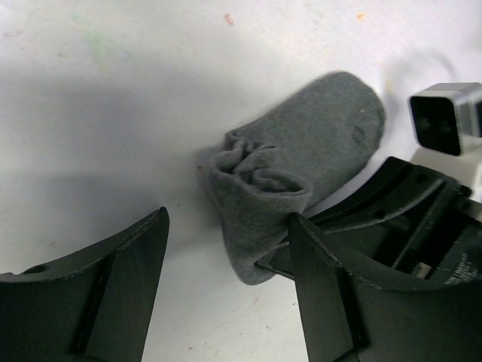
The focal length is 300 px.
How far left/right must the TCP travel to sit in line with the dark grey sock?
Right 3.6 cm.
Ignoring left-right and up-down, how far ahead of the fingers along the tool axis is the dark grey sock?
5.1 cm.
